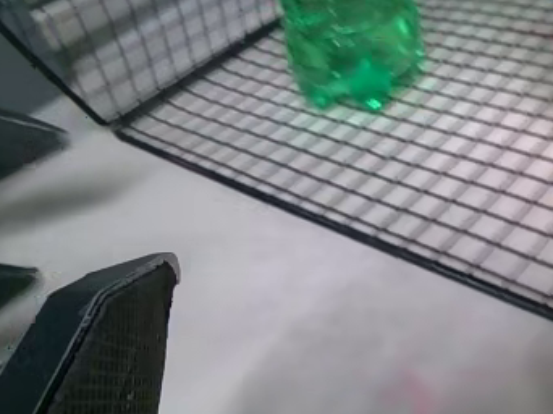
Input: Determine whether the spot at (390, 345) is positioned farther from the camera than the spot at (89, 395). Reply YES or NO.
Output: YES
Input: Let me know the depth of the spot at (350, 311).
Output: 0.194 meters
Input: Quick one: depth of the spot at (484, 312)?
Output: 0.179 meters
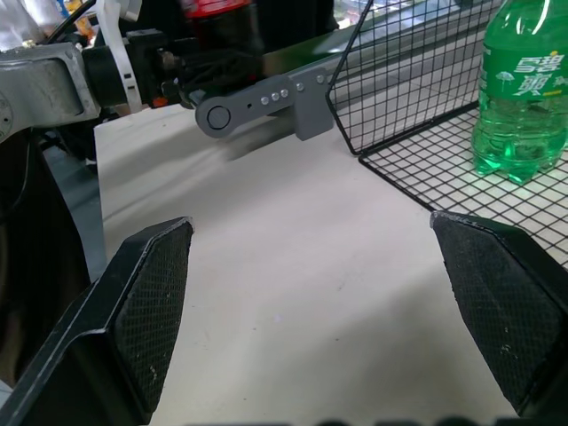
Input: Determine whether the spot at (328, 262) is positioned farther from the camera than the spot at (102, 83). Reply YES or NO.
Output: NO
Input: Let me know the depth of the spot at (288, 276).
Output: 0.226 meters
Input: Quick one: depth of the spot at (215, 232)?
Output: 0.279 meters
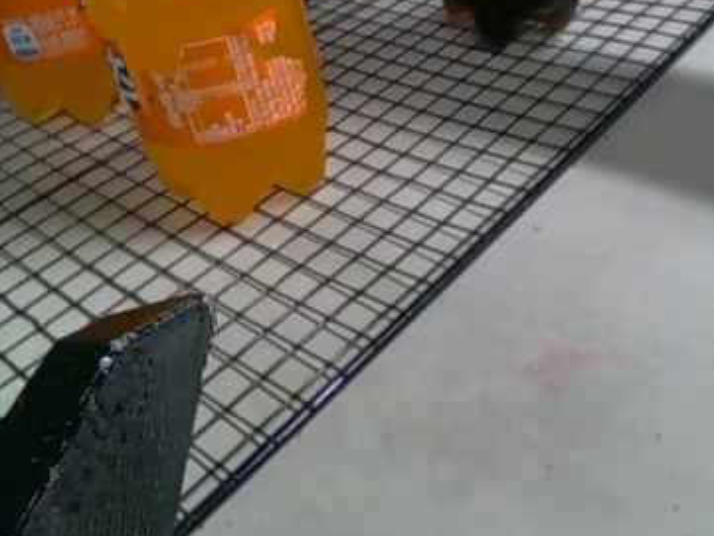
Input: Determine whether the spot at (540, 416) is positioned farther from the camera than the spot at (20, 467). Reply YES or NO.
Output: YES
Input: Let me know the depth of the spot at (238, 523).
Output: 0.173 meters
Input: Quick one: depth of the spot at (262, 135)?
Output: 0.234 meters
